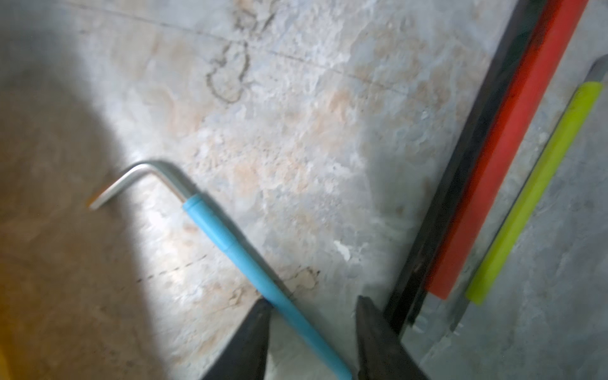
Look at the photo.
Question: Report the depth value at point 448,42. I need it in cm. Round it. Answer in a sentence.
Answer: Along the camera's viewing axis, point 448,42 is 9 cm out.

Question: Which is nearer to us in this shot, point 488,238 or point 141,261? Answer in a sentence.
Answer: When point 488,238 and point 141,261 are compared by distance to the camera, the closer is point 141,261.

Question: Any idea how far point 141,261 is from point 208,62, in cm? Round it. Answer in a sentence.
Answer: The distance from point 141,261 to point 208,62 is 8 cm.

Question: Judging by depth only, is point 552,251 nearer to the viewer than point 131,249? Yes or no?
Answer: no

